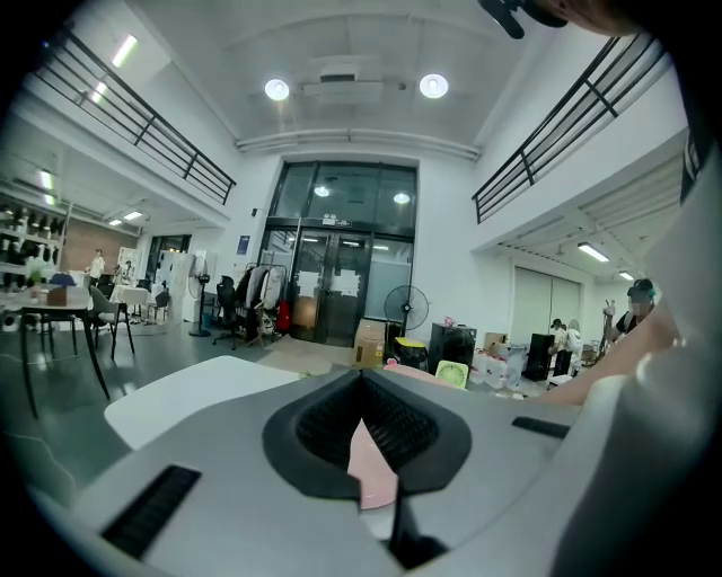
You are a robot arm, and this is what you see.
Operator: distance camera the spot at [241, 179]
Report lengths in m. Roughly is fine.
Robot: Approx. 4.17 metres
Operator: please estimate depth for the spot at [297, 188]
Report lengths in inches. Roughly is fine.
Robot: Approx. 177 inches
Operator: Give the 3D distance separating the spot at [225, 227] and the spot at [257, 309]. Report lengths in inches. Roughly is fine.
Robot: Approx. 120 inches
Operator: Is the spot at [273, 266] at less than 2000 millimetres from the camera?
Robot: No
